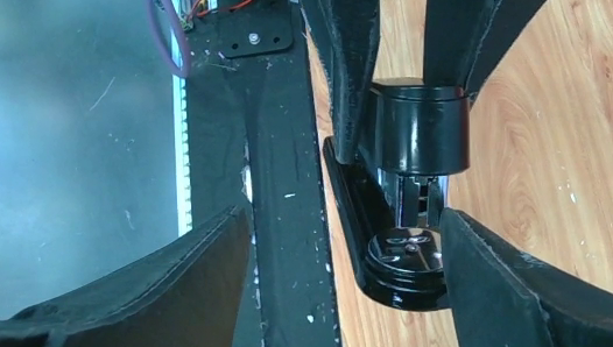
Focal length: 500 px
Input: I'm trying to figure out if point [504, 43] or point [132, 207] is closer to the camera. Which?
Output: Point [504, 43].
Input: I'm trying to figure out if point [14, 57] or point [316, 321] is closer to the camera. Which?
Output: Point [316, 321].
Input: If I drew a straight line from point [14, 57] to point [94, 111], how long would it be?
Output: 4.4 inches.
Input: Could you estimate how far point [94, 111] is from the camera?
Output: 19.5 inches.
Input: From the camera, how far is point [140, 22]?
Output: 20.0 inches.
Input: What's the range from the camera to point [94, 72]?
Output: 19.8 inches.
